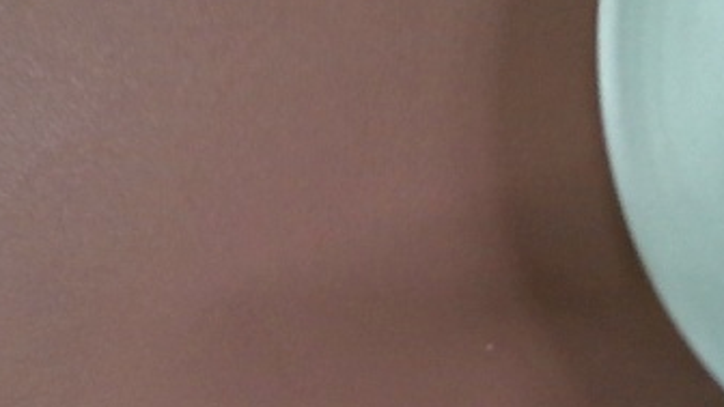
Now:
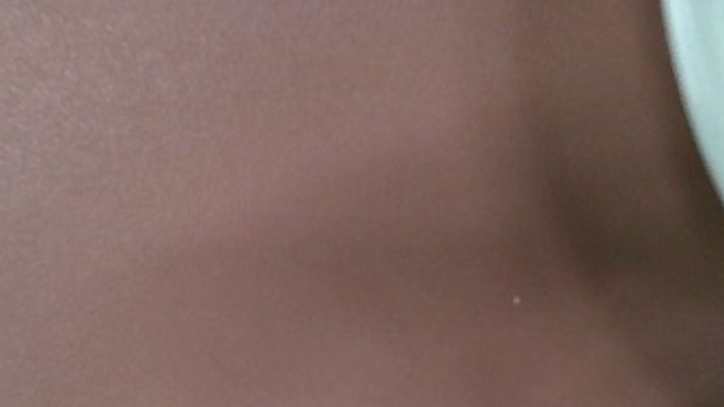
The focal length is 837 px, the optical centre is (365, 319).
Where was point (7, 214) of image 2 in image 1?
[77, 265]
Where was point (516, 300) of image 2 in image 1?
[489, 346]
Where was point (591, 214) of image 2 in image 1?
[552, 278]
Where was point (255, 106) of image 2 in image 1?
[281, 184]
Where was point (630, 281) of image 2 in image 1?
[582, 333]
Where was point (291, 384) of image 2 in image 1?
out of view
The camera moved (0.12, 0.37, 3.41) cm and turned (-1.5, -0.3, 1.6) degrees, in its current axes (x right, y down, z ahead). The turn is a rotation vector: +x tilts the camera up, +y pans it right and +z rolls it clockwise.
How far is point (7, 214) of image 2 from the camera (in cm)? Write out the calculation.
Match in image 1: (77, 265)
Lens distortion: small
Without the rotation = (77, 265) rotated by (1.5, 0.3, -1.6) degrees = (80, 251)
Shift in x = 80 - 7 = 73 px
Pixels from centre = 80 - 365 = -285 px
Depth = (focal length × move right - pixels from centre × move ahead) / shift = (837 × 0.12 - (-285) × 3.41) / 73 = (100.44 - (-971.85)) / 73 = 1072.29 / 73 = 14.7 cm
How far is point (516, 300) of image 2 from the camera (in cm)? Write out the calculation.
Match in image 1: (489, 346)
Lens distortion: small
Without the rotation = (489, 346) rotated by (1.5, 0.3, -1.6) degrees = (494, 321)
Shift in x = 494 - 516 = -22 px
Pixels from centre = 494 - 365 = 129 px
Depth = (focal length × move right - pixels from centre × move ahead) / shift = (837 × 0.12 - 129 × 3.41) / (-22) = (100.44 - 439.89) / (-22) = -339.45 / (-22) = 15.4 cm
